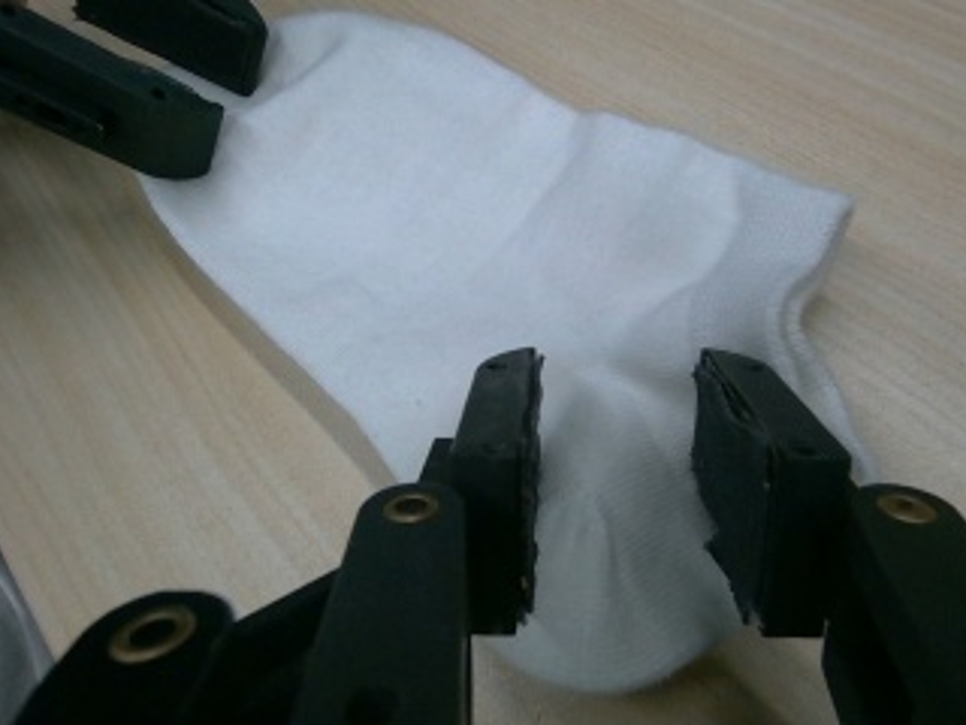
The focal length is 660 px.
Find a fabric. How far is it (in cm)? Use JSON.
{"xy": [436, 222], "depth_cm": 13.7}
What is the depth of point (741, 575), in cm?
7.6
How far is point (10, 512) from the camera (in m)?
0.138
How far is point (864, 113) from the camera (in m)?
0.139
